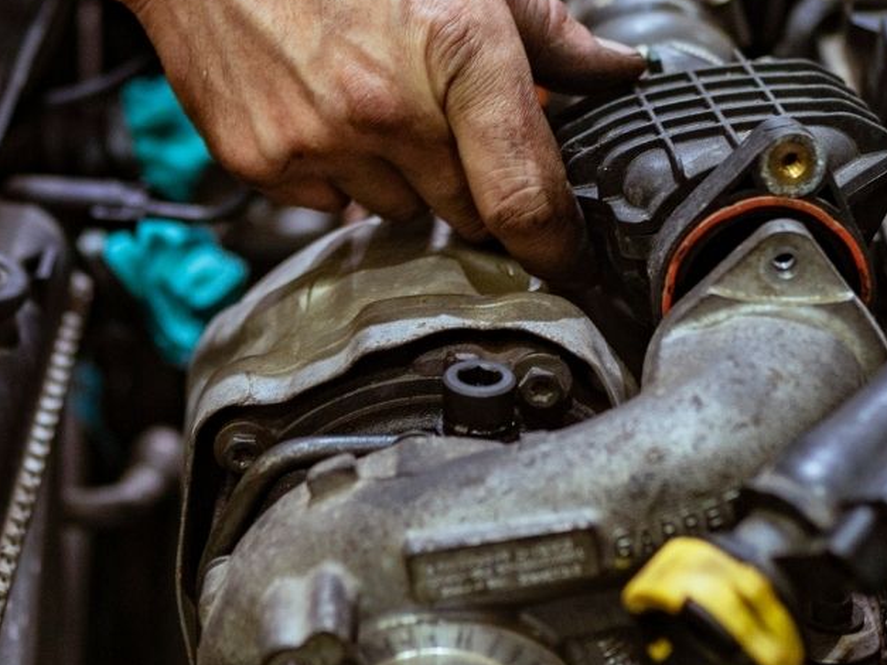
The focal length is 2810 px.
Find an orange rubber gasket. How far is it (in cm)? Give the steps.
Location: (768, 208)
Endpoints: (676, 244), (855, 238)
Apparent span = sqrt((855 - 676)^2 + (244 - 238)^2) = 179 px
Real span: about 4.5 cm
Depth = focal length * real span / apparent span = 2810 * 4.5 / 179 = 70.6 cm
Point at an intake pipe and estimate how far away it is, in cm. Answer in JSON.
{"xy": [446, 575], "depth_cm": 64.7}
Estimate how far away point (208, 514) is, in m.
0.746
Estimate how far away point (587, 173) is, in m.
0.754
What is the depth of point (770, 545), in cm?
61.4
